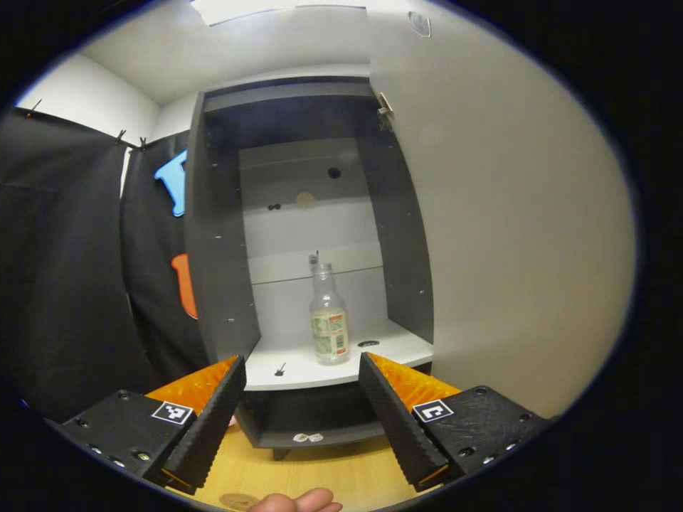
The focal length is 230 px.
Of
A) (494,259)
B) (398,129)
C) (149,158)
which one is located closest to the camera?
(494,259)

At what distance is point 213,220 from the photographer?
0.347 m

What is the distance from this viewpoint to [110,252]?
1.824ft

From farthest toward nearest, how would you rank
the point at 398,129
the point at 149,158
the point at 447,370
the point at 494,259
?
the point at 149,158 > the point at 398,129 > the point at 447,370 > the point at 494,259

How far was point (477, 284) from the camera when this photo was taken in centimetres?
23.6

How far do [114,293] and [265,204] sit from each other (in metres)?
0.748

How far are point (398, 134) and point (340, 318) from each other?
14.81 inches

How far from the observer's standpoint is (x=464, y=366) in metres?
0.246

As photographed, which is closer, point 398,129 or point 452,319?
point 452,319

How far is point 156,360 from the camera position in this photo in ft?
2.105

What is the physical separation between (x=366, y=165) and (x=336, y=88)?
270 millimetres

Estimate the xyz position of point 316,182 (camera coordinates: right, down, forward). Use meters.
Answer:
(-0.063, -0.234, 0.603)

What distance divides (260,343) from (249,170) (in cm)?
54.3

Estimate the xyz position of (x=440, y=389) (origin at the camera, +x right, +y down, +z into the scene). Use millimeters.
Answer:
(56, 78, 92)

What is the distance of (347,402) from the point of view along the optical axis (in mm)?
454

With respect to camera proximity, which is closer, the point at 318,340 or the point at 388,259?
the point at 318,340

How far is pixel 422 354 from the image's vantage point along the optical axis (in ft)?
1.134

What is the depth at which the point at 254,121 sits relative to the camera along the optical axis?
409 millimetres

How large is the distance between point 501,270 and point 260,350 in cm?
48.8

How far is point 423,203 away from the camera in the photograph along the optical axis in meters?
0.338

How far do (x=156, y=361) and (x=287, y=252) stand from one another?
84.8cm

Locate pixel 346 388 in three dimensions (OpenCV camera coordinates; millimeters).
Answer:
(29, 405, 519)

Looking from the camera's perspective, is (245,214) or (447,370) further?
(245,214)
